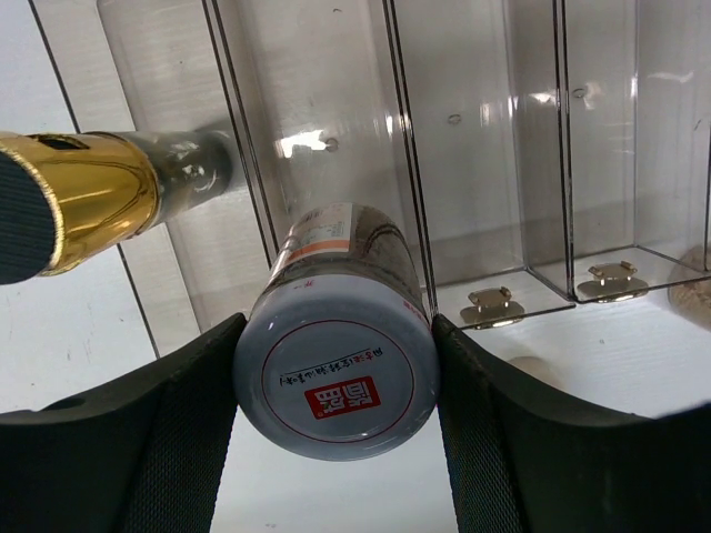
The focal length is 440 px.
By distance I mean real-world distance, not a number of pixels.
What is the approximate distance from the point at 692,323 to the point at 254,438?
34.7 cm

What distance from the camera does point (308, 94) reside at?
0.874 ft

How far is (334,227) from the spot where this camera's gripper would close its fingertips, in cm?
3.6

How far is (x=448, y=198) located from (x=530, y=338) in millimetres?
125

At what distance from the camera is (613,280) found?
271 mm

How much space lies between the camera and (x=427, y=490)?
36.4 centimetres

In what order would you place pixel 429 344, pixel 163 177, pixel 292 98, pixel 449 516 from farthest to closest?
pixel 449 516, pixel 292 98, pixel 163 177, pixel 429 344

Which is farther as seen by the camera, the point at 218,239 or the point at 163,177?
the point at 218,239

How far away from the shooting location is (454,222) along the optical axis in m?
0.295

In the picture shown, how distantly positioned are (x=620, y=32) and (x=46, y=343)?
1.419ft

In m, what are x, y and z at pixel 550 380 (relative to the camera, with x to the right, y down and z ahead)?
(0.151, 0.085, 0.335)

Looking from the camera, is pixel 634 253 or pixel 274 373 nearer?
pixel 274 373

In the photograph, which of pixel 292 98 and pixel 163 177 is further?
pixel 292 98

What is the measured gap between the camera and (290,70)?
26.2cm

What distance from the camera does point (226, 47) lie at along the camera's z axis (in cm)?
25.6

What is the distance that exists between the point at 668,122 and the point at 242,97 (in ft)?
0.898

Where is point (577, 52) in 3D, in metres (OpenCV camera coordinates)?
(0.137, -0.134, 0.266)

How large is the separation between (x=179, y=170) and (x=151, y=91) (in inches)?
4.05

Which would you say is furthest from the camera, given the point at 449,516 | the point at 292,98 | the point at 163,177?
the point at 449,516

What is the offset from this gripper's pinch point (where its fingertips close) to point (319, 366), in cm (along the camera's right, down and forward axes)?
(-0.4, 1.1, -2.6)

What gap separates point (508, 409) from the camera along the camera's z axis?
0.073 metres

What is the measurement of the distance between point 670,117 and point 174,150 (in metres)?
0.302

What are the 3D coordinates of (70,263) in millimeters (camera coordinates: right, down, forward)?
(-80, -2, 121)

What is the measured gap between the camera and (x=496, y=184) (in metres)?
0.288

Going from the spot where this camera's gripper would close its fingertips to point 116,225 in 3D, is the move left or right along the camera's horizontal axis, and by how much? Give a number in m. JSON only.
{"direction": "left", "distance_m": 0.071}

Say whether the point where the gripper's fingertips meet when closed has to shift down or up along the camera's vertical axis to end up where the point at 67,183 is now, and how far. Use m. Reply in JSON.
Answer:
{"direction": "up", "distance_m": 0.040}

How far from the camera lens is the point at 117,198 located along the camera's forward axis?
13.9 cm
